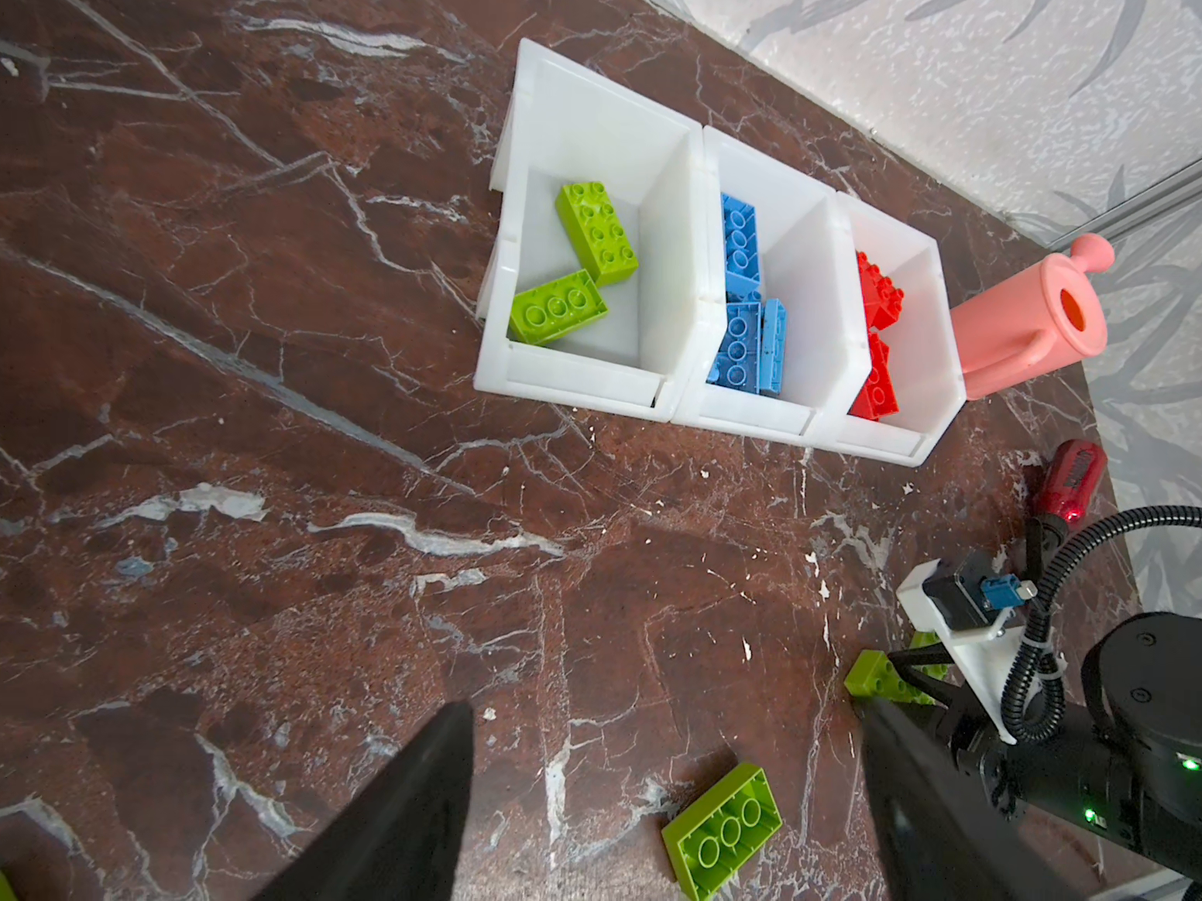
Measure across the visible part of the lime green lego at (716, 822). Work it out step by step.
Real size ~ 4.3 cm
Edges: (697, 800), (747, 859)
Apparent size = sqrt((747 - 697)**2 + (859 - 800)**2) = 77 px
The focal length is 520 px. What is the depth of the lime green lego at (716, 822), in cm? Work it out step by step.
Depth = focal length * real size / apparent size = 520 * 4.3 / 77 = 29.0 cm
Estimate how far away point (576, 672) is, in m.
0.29
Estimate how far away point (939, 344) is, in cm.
42.7
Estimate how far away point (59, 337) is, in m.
0.23
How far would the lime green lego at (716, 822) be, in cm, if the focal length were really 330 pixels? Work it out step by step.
Depth = focal length * real size / apparent size = 330 * 4.3 / 77 = 18.4 cm
